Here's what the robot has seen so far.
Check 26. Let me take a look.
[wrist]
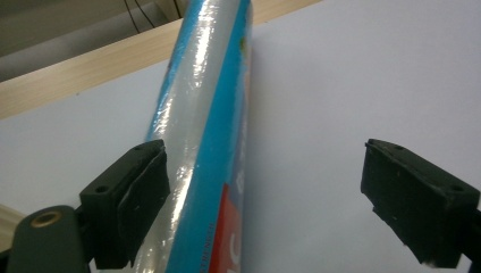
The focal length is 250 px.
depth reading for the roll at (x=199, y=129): 5 inches
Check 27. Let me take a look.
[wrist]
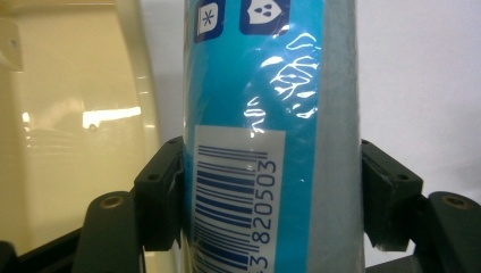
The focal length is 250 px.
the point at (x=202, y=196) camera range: 3 inches
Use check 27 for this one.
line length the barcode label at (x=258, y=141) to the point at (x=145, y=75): 10 inches
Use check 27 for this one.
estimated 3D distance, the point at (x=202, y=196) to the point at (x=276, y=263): 1 inch
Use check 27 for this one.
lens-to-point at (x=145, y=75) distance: 11 inches
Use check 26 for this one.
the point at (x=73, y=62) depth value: 12 inches
